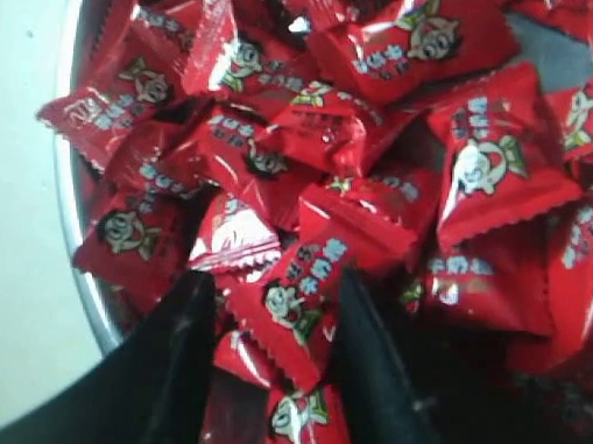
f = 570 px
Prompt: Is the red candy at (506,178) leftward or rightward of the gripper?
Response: right

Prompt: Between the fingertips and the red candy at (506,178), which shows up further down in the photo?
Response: the fingertips

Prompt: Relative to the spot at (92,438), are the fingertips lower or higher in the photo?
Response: higher

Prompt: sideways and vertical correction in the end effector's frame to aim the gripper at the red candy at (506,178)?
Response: right by 4.6 cm and up by 2.7 cm

